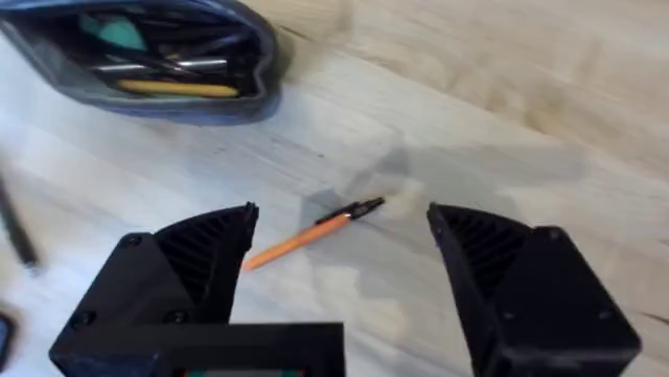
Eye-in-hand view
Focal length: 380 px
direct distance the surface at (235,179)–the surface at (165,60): 11.8 cm
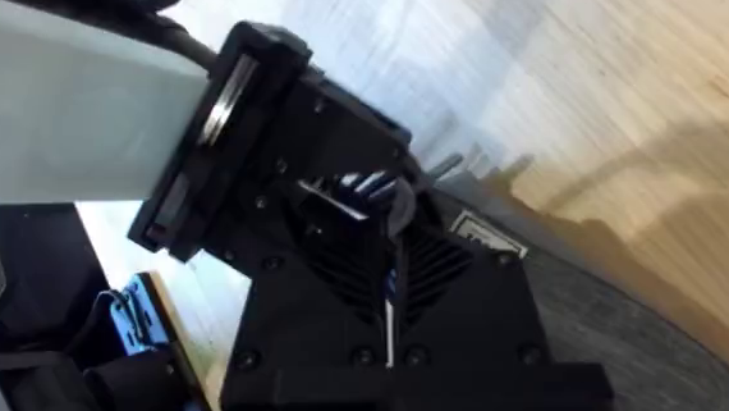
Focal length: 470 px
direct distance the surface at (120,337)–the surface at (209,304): 13.7 cm
